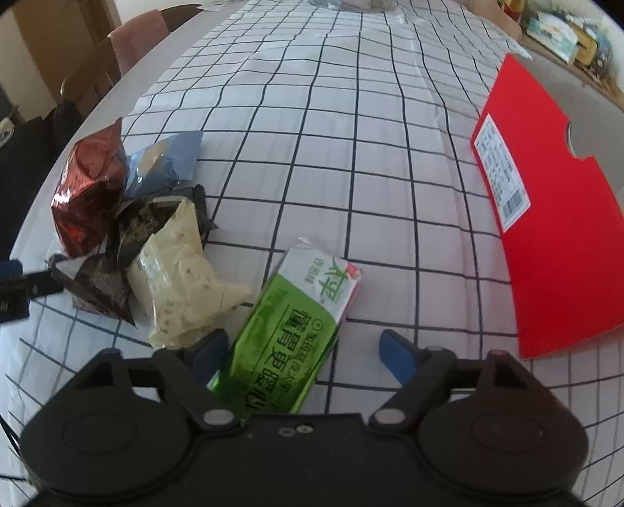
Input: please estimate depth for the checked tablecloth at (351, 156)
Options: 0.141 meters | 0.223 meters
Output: 0.223 meters
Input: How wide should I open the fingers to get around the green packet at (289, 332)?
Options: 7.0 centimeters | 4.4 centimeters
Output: 4.4 centimeters
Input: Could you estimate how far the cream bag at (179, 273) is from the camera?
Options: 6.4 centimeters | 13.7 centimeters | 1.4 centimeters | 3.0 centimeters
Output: 13.7 centimeters
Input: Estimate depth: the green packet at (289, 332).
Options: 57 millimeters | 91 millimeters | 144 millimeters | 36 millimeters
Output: 144 millimeters
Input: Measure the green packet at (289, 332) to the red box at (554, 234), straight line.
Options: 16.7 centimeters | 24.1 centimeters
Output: 16.7 centimeters
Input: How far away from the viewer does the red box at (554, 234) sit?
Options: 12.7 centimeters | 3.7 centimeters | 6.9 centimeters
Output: 12.7 centimeters
